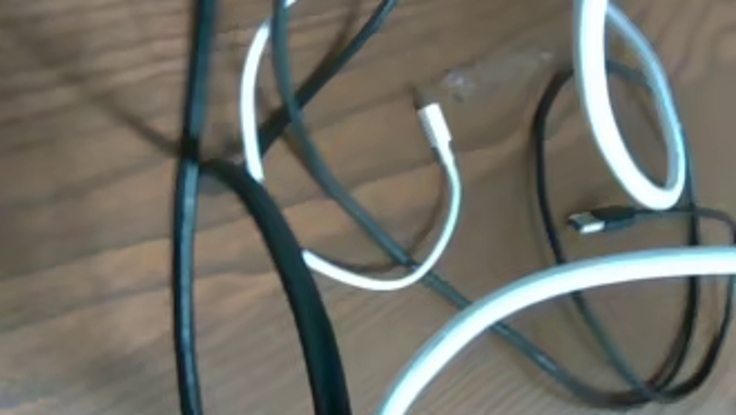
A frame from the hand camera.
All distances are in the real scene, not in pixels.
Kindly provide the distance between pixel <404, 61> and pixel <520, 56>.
Around 0.079 m.
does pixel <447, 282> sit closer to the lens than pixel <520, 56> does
yes
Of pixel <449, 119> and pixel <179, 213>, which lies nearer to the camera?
That would be pixel <179, 213>.
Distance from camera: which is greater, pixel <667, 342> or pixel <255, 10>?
The farther one is pixel <667, 342>.
